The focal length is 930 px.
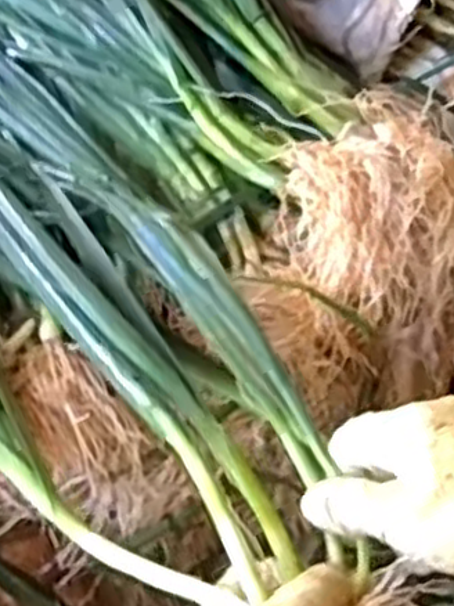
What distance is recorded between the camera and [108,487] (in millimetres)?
562

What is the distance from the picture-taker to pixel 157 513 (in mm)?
577

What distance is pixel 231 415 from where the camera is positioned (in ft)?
1.816

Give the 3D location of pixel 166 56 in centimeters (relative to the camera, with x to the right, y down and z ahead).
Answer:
(-3.9, -15.9, 59.4)

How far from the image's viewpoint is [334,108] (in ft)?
1.881

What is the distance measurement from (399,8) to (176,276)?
0.281 m

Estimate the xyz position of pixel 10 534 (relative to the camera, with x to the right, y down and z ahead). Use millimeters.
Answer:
(-127, 136, 584)

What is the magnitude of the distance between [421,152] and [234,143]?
0.383ft

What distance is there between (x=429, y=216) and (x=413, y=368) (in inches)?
3.83

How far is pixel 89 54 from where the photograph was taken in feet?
2.231

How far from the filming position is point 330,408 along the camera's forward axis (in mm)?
567

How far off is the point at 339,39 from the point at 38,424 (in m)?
0.376

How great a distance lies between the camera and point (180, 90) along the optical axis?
1.928ft

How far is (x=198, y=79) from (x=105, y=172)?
0.085m

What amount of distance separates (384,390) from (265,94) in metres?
0.204

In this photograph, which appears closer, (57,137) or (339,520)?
(339,520)

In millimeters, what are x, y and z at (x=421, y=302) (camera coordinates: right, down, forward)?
(113, -1, 535)

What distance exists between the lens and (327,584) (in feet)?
1.329

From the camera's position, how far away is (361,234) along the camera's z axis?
1.709ft
